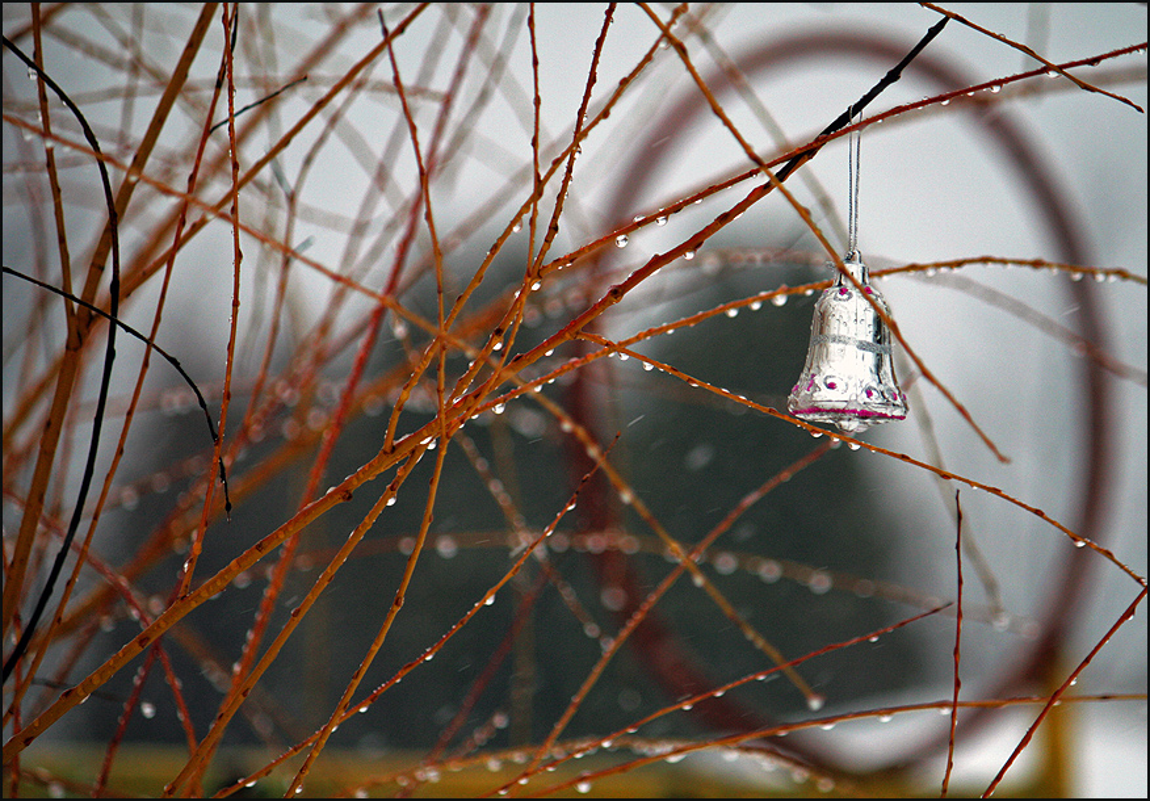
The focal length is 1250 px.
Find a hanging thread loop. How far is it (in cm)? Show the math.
Location: (853, 188)
Opposite edges: (851, 259), (853, 108)
Size in pixels = √((853 − 851)² + (259 − 108)²) = 151 px
Real size ≈ 4.8 cm
Distance from the camera = focal length × real size ÷ size in pixels = 1250 × 4.8 ÷ 151 = 39.7 cm
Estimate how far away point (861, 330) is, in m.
0.406
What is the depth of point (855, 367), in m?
0.400
